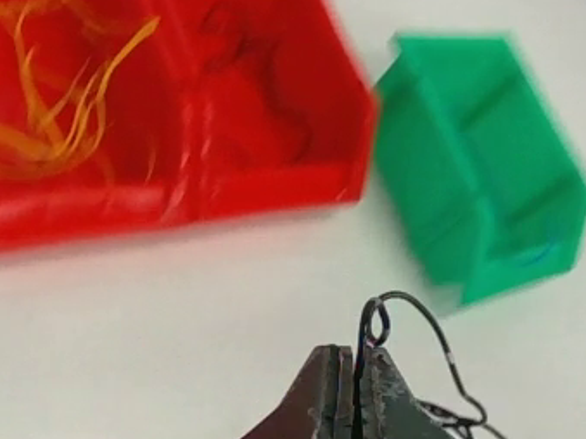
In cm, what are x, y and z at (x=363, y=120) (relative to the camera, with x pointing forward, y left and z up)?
(46.1, -4.4, 6.0)

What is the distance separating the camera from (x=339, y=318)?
1.534ft

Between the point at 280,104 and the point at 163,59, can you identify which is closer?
the point at 163,59

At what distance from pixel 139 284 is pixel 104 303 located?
0.023 metres

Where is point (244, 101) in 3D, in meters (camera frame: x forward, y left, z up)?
(0.518, 0.031, 0.079)

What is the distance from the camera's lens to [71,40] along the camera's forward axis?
18.51 inches

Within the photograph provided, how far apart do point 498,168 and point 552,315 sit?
0.396ft

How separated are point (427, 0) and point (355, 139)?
0.891 ft

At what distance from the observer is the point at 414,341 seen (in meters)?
0.484

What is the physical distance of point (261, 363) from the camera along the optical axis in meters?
0.429

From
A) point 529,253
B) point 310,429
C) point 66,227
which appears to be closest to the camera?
point 310,429

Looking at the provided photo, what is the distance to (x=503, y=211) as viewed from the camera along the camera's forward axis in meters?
0.575

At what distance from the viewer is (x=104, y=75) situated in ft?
1.459

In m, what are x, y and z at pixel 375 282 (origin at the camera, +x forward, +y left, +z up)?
(0.495, -0.056, -0.042)

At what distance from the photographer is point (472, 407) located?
1.570ft

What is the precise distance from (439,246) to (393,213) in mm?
49

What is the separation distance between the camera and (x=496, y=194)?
58.0 cm

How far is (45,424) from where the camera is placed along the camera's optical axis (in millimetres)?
363

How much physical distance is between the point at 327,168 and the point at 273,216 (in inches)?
1.93

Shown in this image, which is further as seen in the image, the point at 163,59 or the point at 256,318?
the point at 256,318

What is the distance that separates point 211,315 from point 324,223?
0.360ft

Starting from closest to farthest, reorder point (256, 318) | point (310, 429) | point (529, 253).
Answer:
point (310, 429), point (256, 318), point (529, 253)

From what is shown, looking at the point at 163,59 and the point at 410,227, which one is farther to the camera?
the point at 410,227
